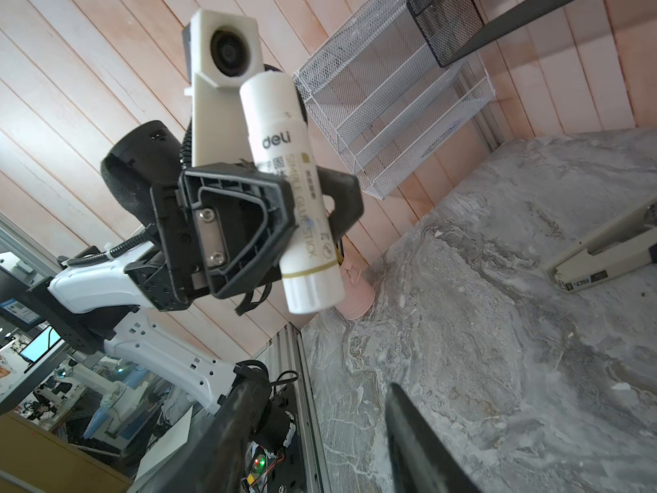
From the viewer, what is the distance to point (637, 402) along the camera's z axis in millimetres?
260

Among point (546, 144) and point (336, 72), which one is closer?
point (336, 72)

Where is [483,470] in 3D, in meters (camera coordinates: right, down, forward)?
(0.158, 0.214, 0.293)

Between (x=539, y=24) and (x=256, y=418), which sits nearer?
(x=256, y=418)

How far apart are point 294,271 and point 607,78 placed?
66.8cm

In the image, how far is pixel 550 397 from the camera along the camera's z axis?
0.300 m

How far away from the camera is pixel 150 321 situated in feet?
1.416

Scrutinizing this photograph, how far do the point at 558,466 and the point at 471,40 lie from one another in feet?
1.951

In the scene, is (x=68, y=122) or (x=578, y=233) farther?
(x=68, y=122)

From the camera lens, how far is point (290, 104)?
0.354ft

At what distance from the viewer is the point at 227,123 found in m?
0.161

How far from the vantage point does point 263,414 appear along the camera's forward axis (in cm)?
44.6

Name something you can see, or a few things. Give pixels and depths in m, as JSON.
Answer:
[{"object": "white glue stick", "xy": [282, 141], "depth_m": 0.105}]

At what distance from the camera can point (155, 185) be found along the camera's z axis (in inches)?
5.69

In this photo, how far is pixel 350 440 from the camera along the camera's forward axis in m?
0.413

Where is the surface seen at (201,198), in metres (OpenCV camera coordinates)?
(-0.062, -0.022, 0.131)

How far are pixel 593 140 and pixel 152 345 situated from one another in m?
0.819

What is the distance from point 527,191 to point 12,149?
1076mm
